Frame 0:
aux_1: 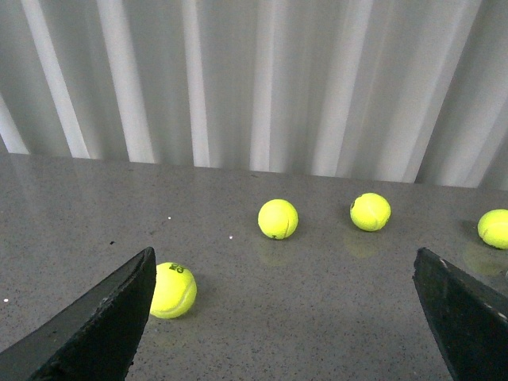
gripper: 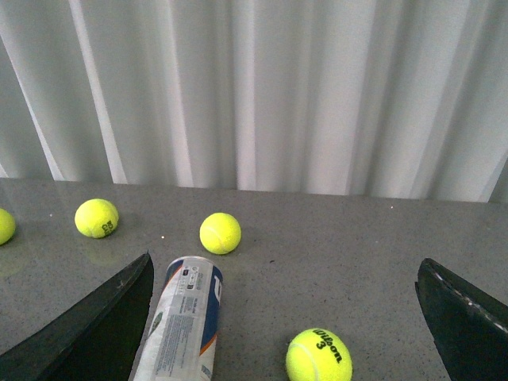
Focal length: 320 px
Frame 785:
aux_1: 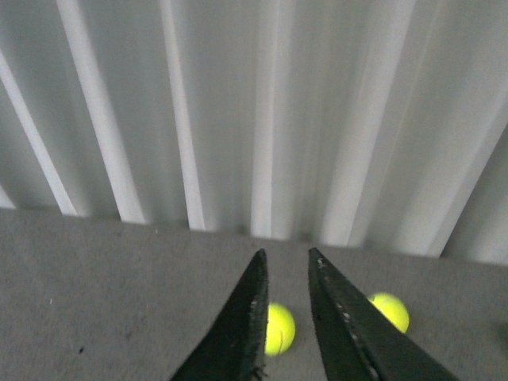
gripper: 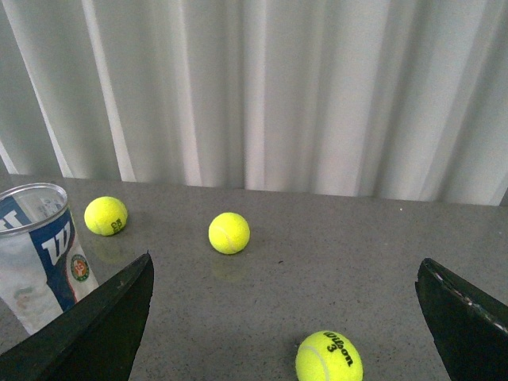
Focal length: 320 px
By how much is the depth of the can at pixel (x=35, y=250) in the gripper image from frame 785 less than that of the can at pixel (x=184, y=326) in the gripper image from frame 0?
0.086 metres
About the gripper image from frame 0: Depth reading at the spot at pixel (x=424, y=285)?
around 0.096 metres
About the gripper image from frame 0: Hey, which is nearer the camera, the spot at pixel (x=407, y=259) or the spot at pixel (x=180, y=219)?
the spot at pixel (x=407, y=259)
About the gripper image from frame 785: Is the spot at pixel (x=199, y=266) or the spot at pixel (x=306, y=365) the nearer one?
the spot at pixel (x=306, y=365)
